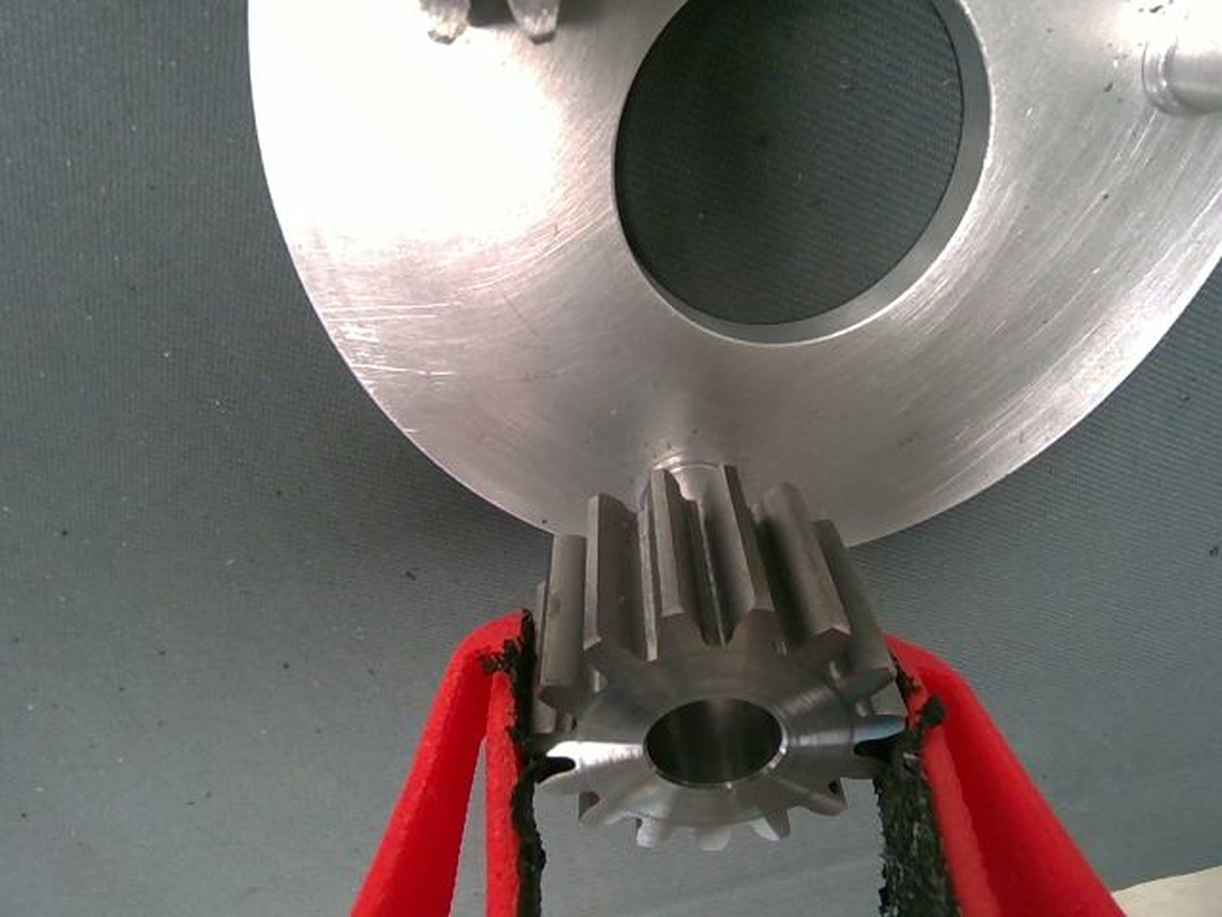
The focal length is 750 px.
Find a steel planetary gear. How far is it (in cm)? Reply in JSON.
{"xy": [715, 686], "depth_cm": 7.6}
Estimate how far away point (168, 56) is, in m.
0.09
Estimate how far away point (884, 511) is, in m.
0.14
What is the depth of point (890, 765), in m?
0.08
